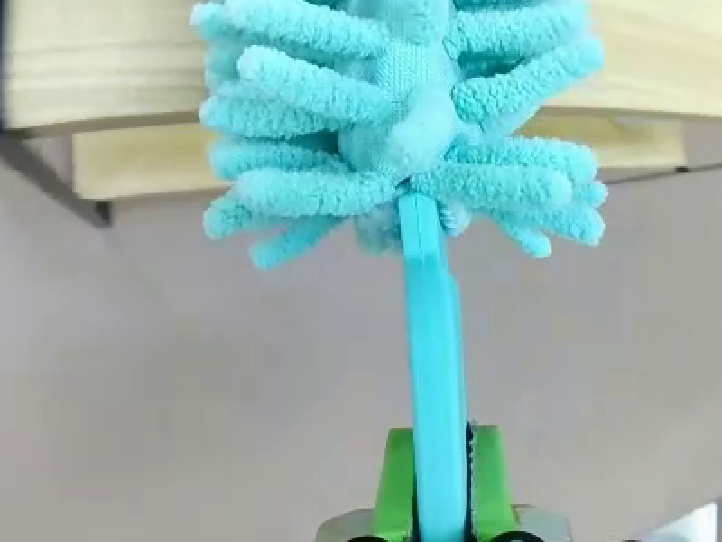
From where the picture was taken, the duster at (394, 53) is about 11.5 cm away.
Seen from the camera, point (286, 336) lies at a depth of 51.0 cm.
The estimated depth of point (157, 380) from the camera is 47.9 cm.
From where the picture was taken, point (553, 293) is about 58.4 cm away.
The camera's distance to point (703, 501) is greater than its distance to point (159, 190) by 33.4 cm.
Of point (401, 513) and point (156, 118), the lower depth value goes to point (401, 513).
